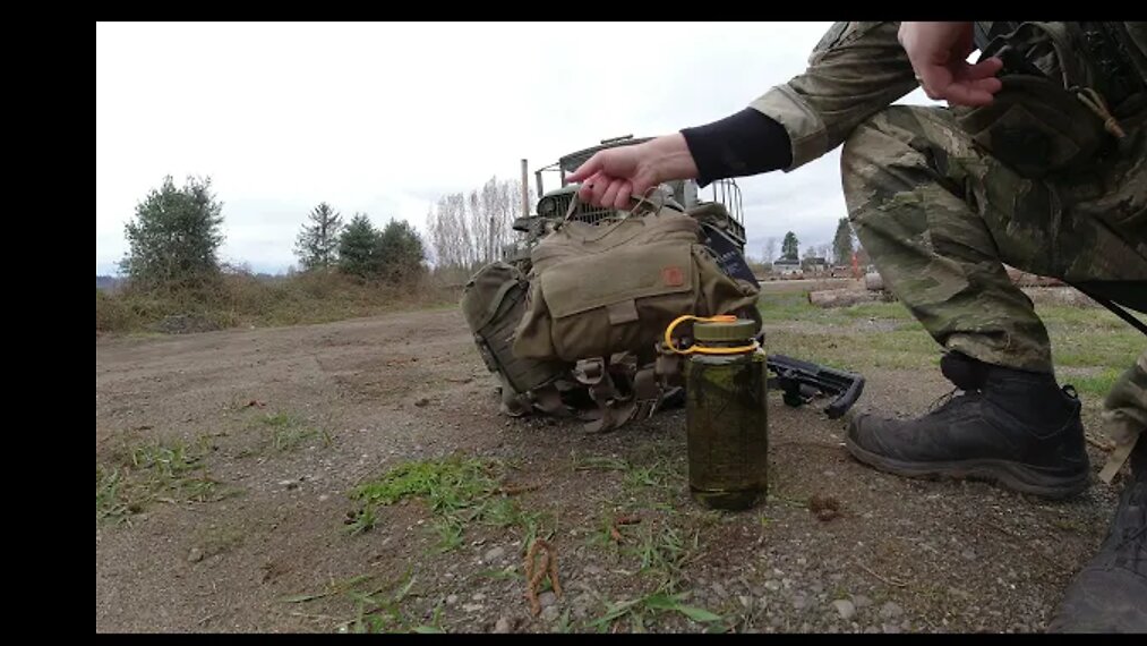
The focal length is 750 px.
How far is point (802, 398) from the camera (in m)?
1.305
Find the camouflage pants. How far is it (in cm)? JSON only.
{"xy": [1029, 229], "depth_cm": 93.5}
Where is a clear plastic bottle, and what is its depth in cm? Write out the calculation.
Location: (727, 415)
Edge pixels: (724, 321), (730, 509)
Size in the image = √((730 - 724)² + (509 - 321)²) = 188 px
Physical size ≈ 20.5 cm
Depth = focal length · physical size / size in the image = 750 · 20.5 / 188 = 81.8 cm
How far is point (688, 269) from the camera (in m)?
0.982
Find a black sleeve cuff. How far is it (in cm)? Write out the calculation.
Location: (738, 146)
Edge pixels: (691, 151), (789, 142)
Size in the image = √((789 - 691)² + (151 - 142)²) = 98 px
Physical size ≈ 12.3 cm
Depth = focal length · physical size / size in the image = 750 · 12.3 / 98 = 94.1 cm
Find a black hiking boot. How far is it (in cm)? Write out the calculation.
Location: (985, 434)
Edge pixels: (848, 431), (1080, 434)
Size in the image = √((1080 - 848)² + (434 - 431)²) = 232 px
Physical size ≈ 27.1 cm
Depth = focal length · physical size / size in the image = 750 · 27.1 / 232 = 87.6 cm
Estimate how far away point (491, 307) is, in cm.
116.4
